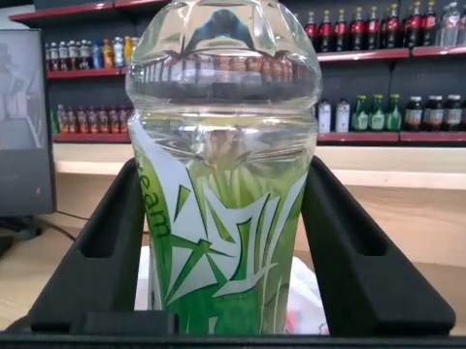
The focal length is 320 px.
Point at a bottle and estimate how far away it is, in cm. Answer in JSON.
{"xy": [413, 117], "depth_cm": 165.7}
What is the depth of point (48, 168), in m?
0.487
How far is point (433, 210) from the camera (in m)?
0.474
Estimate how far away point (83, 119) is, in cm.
200.2
